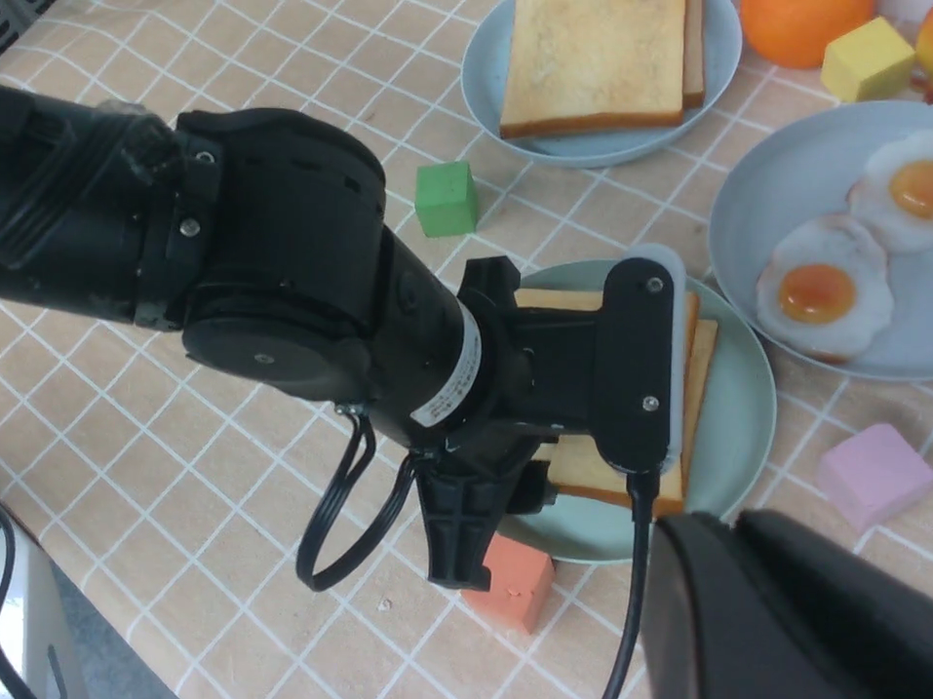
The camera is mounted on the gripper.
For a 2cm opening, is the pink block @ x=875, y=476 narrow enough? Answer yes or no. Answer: no
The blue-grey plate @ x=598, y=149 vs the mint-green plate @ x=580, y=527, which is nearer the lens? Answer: mint-green plate
